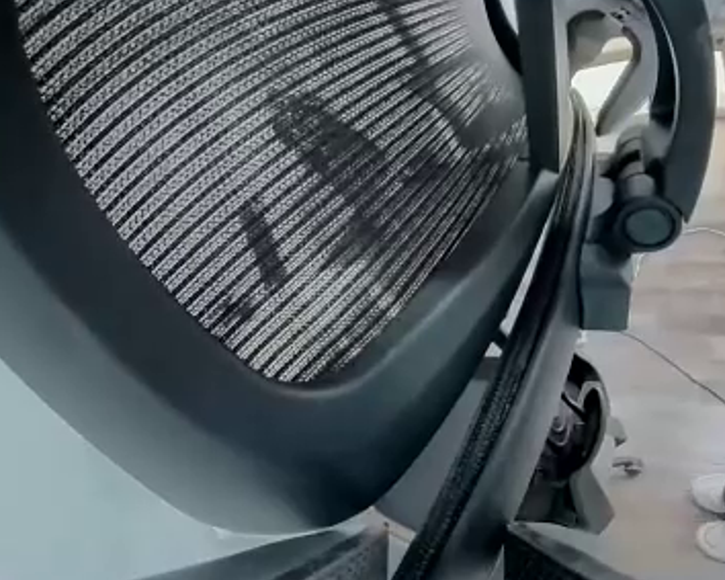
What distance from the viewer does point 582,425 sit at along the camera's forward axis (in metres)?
0.265

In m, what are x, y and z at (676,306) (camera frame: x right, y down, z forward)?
(1.169, -0.018, 0.808)

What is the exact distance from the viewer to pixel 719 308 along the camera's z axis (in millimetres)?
680

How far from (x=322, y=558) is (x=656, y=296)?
1426 mm

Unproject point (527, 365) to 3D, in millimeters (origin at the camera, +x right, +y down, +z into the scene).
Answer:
(52, 23, 87)

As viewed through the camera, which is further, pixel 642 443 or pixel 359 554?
pixel 642 443

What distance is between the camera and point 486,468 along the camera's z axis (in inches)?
2.92

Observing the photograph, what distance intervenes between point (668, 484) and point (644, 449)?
13.7cm

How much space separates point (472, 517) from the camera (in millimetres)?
68

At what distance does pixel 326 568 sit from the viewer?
5.3cm

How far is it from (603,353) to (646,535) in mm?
664

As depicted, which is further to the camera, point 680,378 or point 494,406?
point 680,378

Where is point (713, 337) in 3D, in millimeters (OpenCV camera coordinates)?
(1204, 77, 644)

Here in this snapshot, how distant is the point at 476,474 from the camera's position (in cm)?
7.3

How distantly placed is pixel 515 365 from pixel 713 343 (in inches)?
49.91

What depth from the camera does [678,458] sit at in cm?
51.1

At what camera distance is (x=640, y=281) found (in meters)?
0.980

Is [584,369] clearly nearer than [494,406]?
No

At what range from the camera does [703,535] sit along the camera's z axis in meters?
0.313

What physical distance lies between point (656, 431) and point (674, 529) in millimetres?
320

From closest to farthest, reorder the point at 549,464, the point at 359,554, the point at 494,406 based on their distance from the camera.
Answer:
the point at 359,554
the point at 494,406
the point at 549,464

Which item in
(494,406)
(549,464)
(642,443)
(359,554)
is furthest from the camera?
(642,443)

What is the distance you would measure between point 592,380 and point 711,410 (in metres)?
0.878
